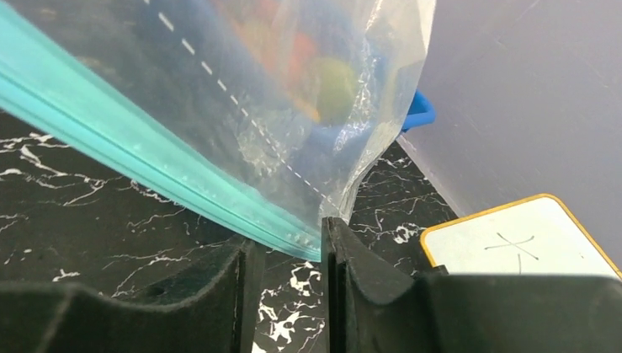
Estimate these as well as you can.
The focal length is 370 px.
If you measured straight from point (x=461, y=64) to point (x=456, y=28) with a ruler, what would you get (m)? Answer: 0.064 metres
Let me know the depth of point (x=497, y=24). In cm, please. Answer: 58.5 centimetres
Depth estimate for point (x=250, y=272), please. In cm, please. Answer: 10.1 centimetres
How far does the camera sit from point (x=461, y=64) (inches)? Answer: 24.9 inches
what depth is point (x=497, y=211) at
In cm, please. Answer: 49.7 centimetres
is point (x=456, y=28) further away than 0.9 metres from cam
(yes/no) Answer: No
